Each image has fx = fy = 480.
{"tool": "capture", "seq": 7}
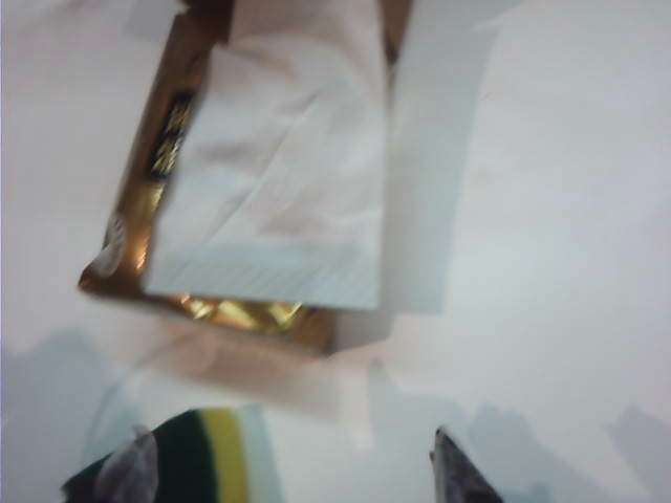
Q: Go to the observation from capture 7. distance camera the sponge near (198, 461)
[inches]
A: ~7.2 inches
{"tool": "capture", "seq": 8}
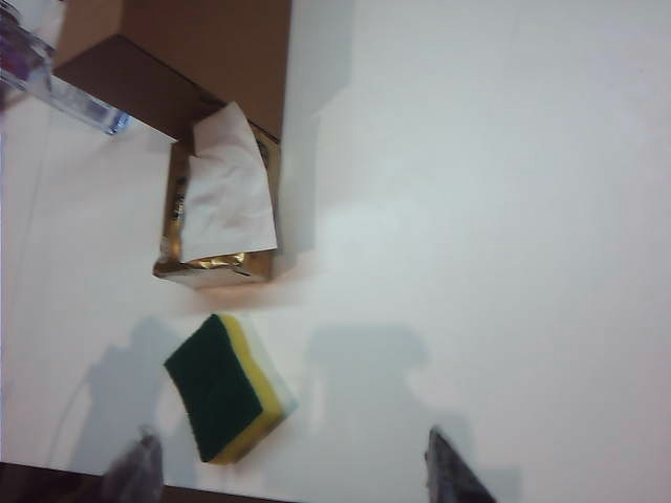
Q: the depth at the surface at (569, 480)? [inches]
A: ~11.0 inches
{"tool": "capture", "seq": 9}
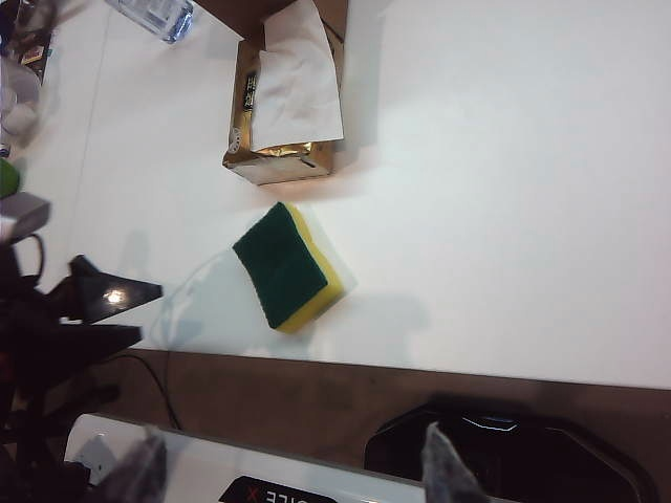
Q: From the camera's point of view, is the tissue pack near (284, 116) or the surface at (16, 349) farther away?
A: the tissue pack near (284, 116)
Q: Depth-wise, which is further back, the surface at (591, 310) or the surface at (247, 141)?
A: the surface at (247, 141)
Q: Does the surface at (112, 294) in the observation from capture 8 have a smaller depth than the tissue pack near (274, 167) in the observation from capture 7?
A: nope
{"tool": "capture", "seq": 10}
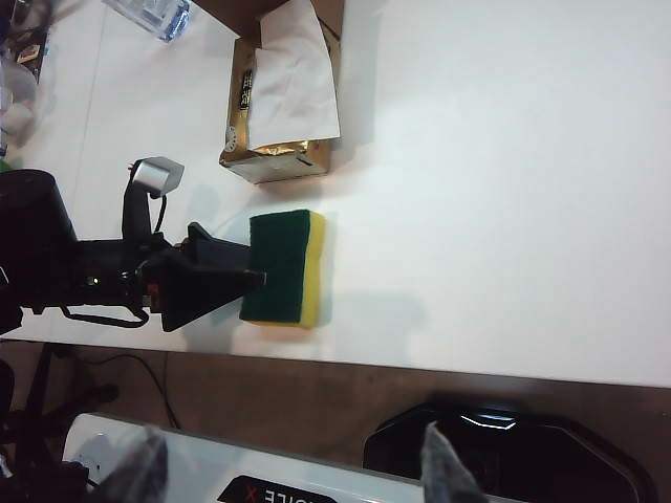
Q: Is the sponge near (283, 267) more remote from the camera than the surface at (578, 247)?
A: yep
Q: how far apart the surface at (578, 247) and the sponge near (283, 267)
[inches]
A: ~9.3 inches
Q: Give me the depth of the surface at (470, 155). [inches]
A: ~15.2 inches
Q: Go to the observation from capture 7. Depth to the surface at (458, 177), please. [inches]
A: ~8.1 inches
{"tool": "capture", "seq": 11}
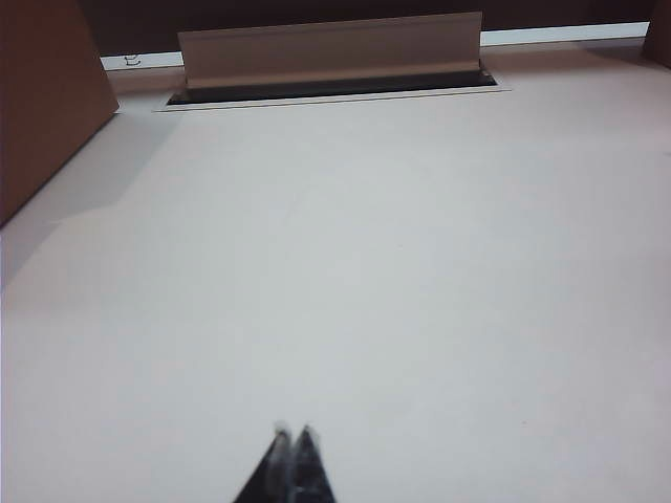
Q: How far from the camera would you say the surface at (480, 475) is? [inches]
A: ~7.8 inches
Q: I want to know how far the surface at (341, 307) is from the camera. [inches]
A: ~10.9 inches
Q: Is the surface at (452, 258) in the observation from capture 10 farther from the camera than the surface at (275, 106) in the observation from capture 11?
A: nope
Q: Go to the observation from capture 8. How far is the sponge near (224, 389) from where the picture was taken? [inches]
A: ~15.3 inches
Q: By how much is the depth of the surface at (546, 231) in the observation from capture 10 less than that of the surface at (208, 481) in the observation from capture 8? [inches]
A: 2.7 inches
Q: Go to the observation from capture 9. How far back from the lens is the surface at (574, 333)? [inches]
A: ~12.7 inches
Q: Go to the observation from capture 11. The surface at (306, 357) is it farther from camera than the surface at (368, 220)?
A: nope
